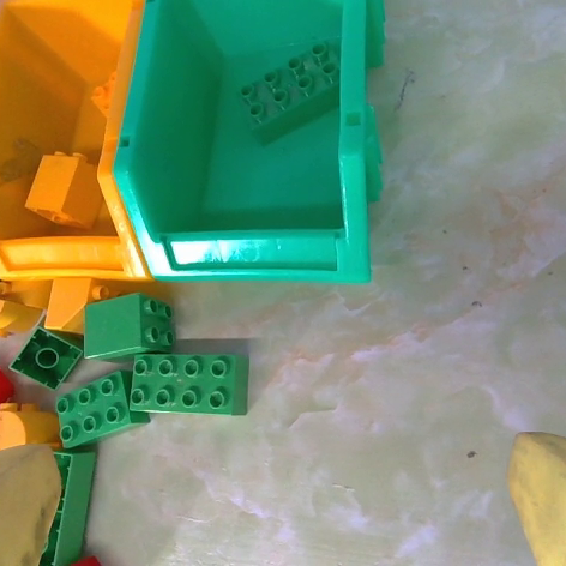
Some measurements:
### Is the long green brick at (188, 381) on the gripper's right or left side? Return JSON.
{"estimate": "left"}

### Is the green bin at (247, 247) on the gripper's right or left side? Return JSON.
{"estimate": "left"}

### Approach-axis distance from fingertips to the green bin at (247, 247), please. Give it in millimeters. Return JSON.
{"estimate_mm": 151}

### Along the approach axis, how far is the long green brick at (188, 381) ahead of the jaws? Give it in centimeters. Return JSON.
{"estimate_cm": 13.7}

